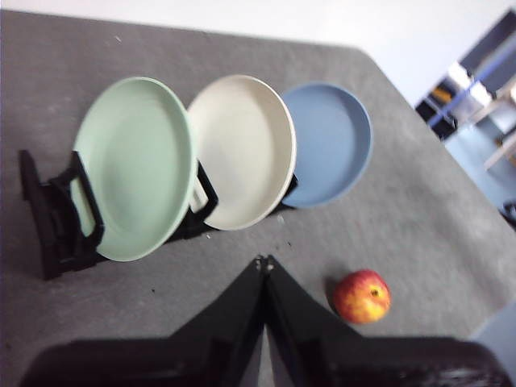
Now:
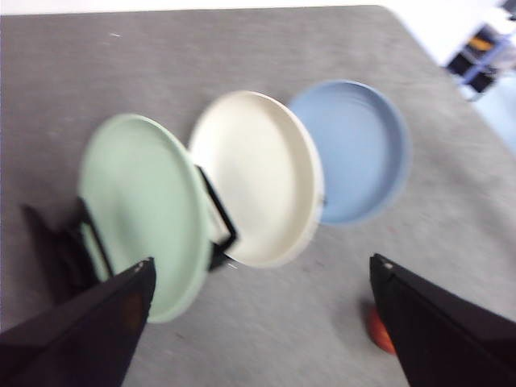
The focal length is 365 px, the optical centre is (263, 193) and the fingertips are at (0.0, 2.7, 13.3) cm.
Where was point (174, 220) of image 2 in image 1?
[162, 173]
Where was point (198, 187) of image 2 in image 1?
[190, 142]
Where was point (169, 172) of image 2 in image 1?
[164, 132]
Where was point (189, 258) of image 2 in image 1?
[171, 209]
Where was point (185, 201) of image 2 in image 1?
[176, 156]
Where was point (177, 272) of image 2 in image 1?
[158, 222]
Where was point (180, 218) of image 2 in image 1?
[168, 171]
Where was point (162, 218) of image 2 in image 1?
[151, 173]
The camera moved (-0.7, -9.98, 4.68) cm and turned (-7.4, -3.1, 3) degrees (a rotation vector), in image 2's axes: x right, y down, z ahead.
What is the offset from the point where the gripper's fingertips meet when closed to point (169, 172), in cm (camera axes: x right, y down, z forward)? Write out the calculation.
Same point in image 1: (164, 132)
Lens distortion: small
Corrected for the turn = (164, 132) rotated by (7.4, 3.1, -3) degrees = (178, 88)
Shift in y = 88 − 172 = -84 px
Pixels from centre = 88 − 193 = -105 px
Depth = (focal length × move down − pixels from centre × move ahead) ÷ shift = (365 × (-9.98) − (-105) × 4.68) ÷ (-84) = (-3642.7 − (-491.4)) ÷ (-84) = -3151.3 ÷ (-84) = 37.5 cm
Right of the camera = (x − centre x) × depth ÷ focal length = (169 − 263) × 37.5 ÷ 365 = -9.7 cm
Down from the camera = (y − centre y) × depth ÷ focal length = (172 − 193) × 37.5 ÷ 365 = -2.2 cm
From the fingertips = (right, down, depth) − fingertips = (-9.7, -2.2, 37.5) − (0.0, 2.7, 13.3) = (-9.7, -4.9, 24.2) cm
Between the fingers? no
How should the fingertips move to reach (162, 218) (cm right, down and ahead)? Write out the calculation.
Same point in image 1: (151, 173)
Lens distortion: small
Corrected for the turn = (151, 173) rotated by (7.4, 3.1, -3) degrees = (169, 131)
Shift in y = 131 − 218 = -87 px
Pixels from centre = 131 − 193 = -62 px
Depth = (focal length × move down − pixels from centre × move ahead) ÷ shift = (365 × (-9.98) − (-62) × 4.68) ÷ (-87) = (-3642.7 − (-290.16)) ÷ (-87) = -3352.54 ÷ (-87) = 38.5 cm
Right of the camera = (x − centre x) × depth ÷ focal length = (162 − 263) × 38.5 ÷ 365 = -10.7 cm
Down from the camera = (y − centre y) × depth ÷ focal length = (218 − 193) × 38.5 ÷ 365 = 2.6 cm
From the fingertips = (right, down, depth) − fingertips = (-10.7, 2.6, 38.5) − (0.0, 2.7, 13.3) = (-10.7, -0.1, 25.2) cm
Between the fingers? no
